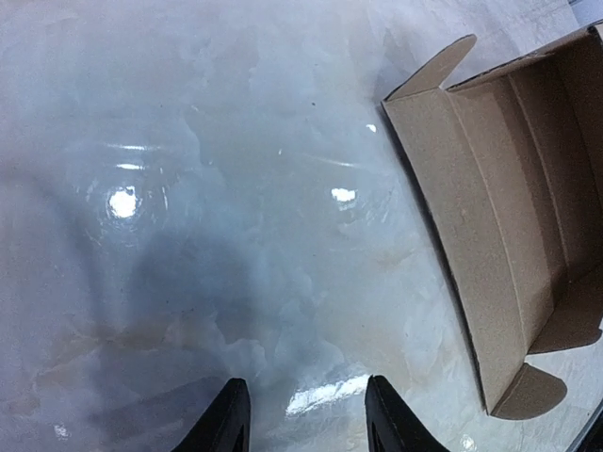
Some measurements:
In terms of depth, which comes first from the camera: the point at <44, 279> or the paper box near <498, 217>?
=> the point at <44, 279>
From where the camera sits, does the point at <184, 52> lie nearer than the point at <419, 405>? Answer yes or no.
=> yes
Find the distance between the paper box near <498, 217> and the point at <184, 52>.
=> 17.0 cm
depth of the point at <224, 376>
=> 9.8 cm
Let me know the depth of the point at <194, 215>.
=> 9.9 cm
